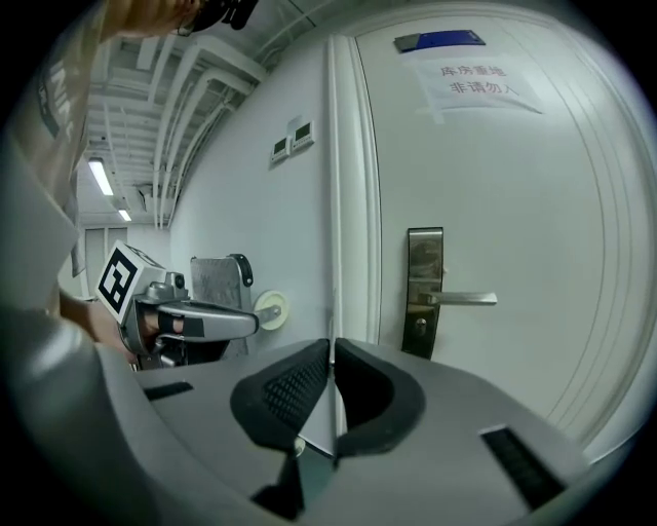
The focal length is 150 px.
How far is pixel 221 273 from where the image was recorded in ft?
1.250

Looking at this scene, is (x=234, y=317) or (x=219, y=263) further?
(x=219, y=263)

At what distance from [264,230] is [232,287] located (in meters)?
0.285

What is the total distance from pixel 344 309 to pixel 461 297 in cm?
24.8

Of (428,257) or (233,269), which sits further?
(233,269)

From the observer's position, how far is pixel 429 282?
0.274 m

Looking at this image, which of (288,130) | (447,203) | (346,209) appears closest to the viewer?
(447,203)

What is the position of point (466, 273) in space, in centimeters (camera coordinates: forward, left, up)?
(24.2, -26.2, -2.3)

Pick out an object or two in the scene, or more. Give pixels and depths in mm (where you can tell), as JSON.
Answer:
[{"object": "bare keyhole", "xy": [420, 326], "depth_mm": 285}, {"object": "lock plate", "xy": [424, 293]}]

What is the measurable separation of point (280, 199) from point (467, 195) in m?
0.522

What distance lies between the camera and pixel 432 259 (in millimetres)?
270

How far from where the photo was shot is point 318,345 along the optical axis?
0.096 metres

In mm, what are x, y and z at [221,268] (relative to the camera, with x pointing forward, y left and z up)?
(377, 303, -19)

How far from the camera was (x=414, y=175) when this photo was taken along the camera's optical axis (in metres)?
0.282

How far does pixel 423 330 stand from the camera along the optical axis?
0.281 meters

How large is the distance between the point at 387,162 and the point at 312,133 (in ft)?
0.881

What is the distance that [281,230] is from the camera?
502 millimetres

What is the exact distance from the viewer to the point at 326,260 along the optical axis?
0.409 meters
